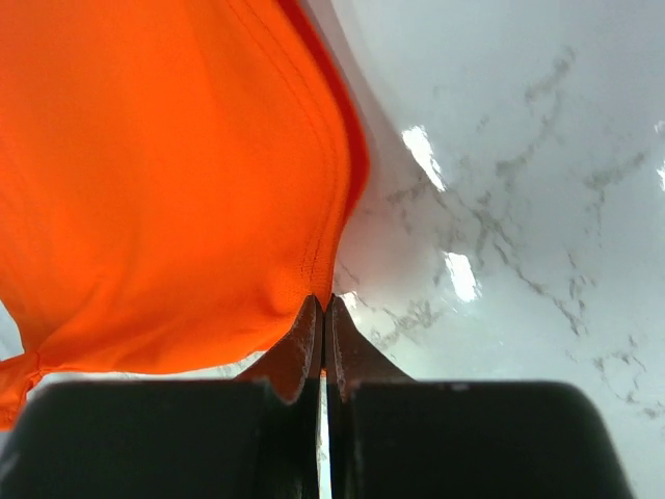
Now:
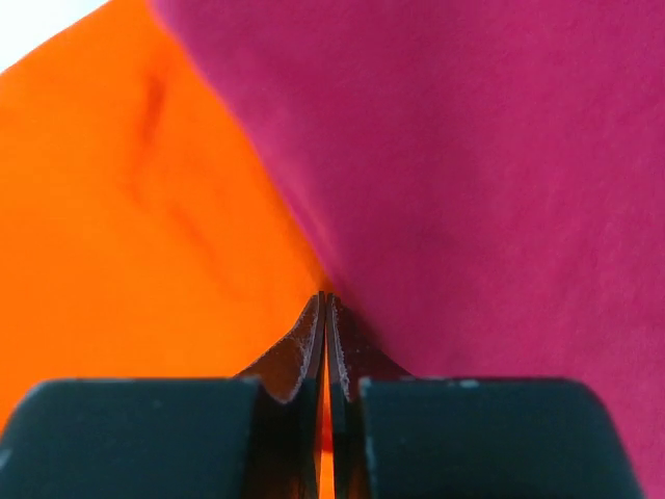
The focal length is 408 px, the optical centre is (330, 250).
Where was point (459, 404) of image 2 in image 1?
on the gripper
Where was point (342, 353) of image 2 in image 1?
on the gripper
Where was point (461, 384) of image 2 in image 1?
on the gripper
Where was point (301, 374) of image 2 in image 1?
on the gripper
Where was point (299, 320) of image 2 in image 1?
on the gripper
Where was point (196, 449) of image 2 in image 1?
on the gripper
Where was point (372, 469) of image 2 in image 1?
on the gripper
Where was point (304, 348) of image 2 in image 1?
on the gripper
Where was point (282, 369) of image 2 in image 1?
on the gripper
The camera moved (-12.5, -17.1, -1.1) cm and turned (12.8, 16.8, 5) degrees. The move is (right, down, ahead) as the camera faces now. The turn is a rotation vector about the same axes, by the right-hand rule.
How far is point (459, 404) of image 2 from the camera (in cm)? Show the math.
Same point in image 1: it moves with the camera, so can't triangulate
Depth by eye ≈ 3.3 cm
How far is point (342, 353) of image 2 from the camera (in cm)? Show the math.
Same point in image 1: it moves with the camera, so can't triangulate
Depth by eye ≈ 9.2 cm
